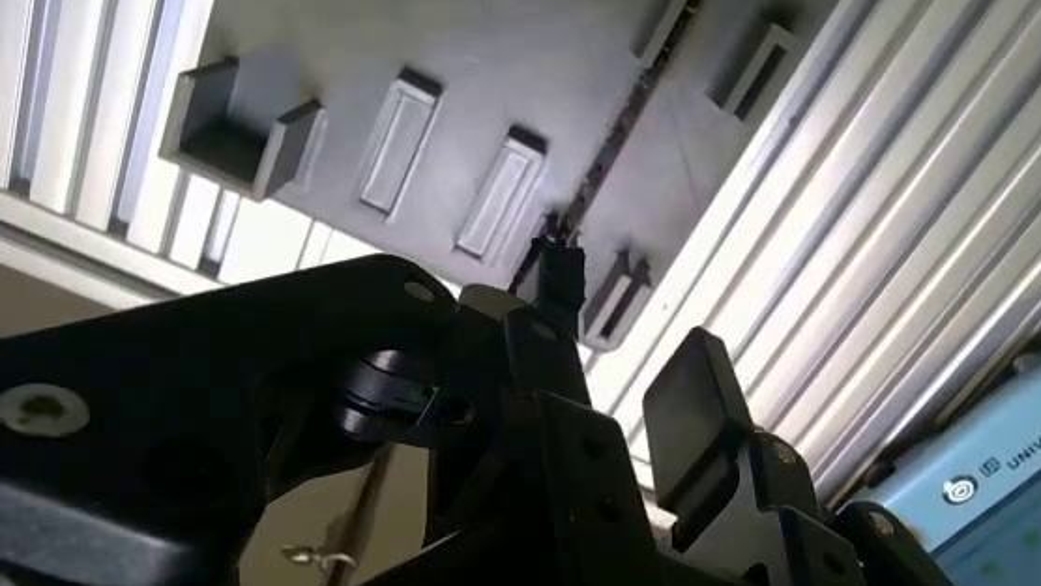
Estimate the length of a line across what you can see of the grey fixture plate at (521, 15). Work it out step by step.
True size ≈ 21.2 cm
Edge pixels: (231, 100), (774, 100)
Apparent size = 774 - 231 = 543 px
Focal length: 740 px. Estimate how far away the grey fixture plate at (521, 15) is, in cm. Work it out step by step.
Distance from the camera = focal length · true size / apparent size = 740 · 21.2 / 543 = 28.9 cm
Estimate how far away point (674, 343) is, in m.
0.359
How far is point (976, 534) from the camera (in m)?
0.378
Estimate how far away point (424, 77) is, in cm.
28.8
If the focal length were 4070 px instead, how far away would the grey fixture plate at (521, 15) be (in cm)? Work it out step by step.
Distance from the camera = focal length · true size / apparent size = 4070 · 21.2 / 543 = 158.9 cm
